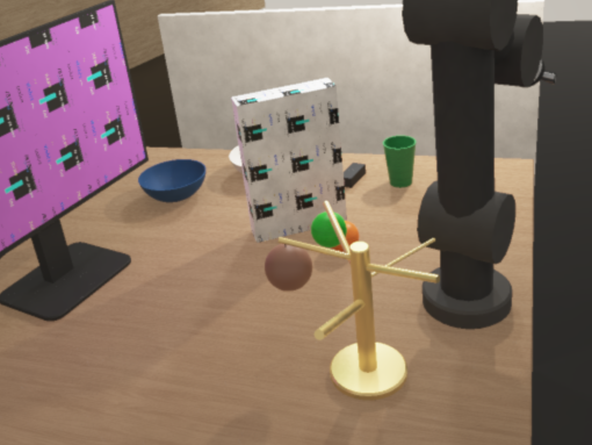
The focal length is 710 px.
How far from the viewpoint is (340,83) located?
6.537 feet

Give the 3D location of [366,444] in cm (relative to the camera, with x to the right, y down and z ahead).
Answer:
(9.2, 29.1, 96.3)

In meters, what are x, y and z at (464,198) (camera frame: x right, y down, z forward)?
(0.246, -0.036, 1.046)

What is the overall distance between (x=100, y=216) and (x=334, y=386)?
2.520 feet

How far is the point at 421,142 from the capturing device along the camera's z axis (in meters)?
2.02

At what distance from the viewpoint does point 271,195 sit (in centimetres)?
138.0

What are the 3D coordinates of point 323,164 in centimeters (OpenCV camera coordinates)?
(5.3, -11.3, 138.1)

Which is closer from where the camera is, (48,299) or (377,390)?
(377,390)

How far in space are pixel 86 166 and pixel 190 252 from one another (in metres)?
0.27

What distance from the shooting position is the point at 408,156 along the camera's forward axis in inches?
59.60

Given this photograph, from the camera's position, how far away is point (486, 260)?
3.561 ft

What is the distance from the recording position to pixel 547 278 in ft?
8.92

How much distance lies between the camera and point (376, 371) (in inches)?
41.67

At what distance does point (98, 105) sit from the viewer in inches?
53.13

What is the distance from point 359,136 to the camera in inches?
81.22

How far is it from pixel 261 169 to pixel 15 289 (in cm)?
52.2

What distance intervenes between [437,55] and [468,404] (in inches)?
18.88

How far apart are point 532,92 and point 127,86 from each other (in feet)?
3.47

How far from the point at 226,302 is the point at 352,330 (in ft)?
0.77
